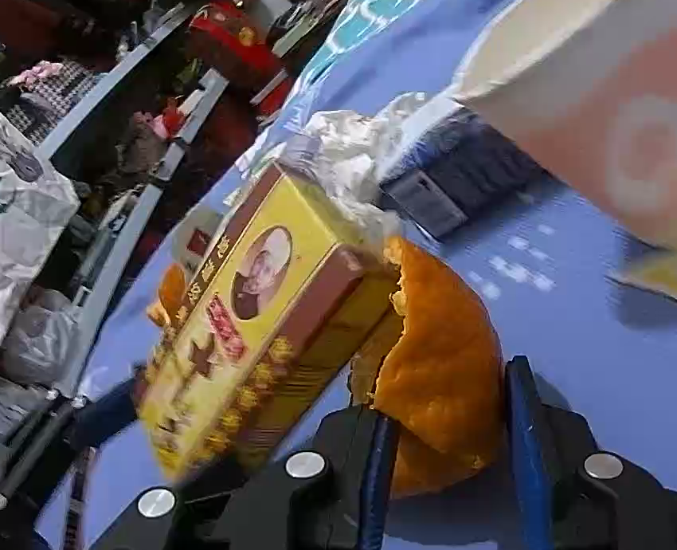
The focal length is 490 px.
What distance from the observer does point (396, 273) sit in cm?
13.0

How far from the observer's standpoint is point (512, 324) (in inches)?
6.48

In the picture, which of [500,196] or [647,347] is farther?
[500,196]

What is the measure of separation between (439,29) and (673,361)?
15.67 inches

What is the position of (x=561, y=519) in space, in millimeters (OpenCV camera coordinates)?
(33, 39, 65)

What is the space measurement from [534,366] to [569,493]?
0.275 feet

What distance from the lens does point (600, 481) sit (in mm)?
67

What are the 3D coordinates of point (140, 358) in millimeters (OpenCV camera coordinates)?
(-213, 86, 487)

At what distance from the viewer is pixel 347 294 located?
0.128 m

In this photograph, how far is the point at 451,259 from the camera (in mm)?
210

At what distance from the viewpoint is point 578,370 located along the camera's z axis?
0.438ft

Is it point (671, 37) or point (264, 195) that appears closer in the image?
point (671, 37)

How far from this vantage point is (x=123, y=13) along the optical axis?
1.653 metres

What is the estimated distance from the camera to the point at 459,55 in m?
0.348

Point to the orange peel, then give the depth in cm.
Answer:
(444, 377), 10.4 cm

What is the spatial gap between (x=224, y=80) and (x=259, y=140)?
1.544 m

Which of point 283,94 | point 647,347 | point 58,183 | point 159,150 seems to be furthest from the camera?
point 283,94

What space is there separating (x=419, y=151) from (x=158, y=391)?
143mm
